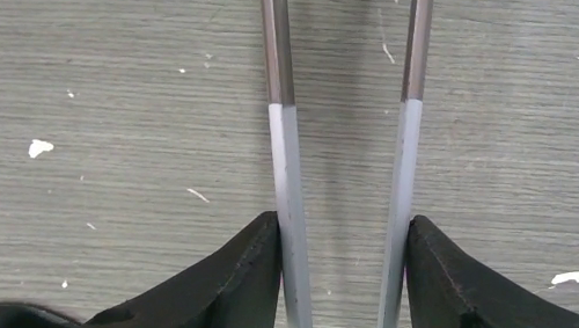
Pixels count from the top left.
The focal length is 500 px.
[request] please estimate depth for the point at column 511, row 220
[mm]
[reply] 200
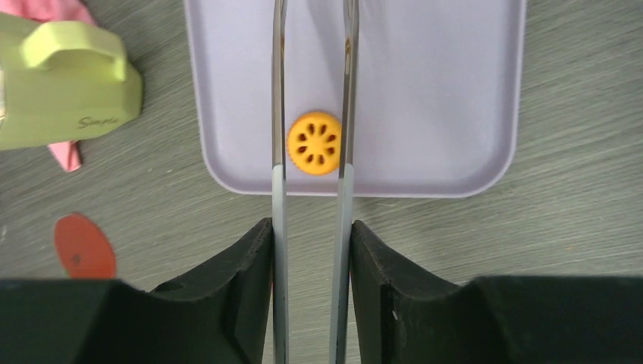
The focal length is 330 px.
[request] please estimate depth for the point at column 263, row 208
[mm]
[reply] 272
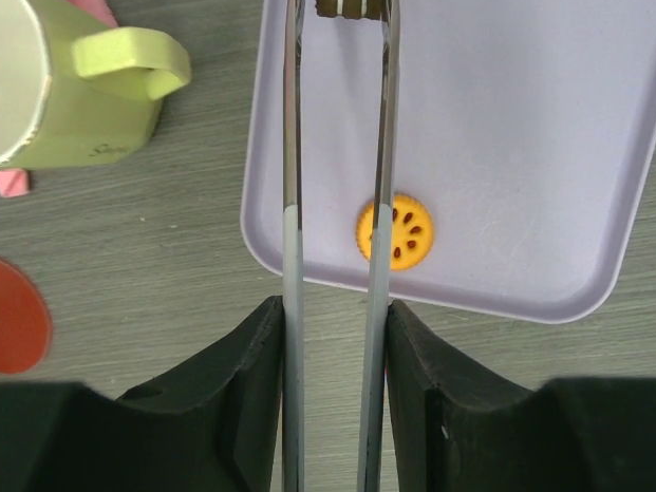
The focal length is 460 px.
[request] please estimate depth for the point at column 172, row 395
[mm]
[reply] 72
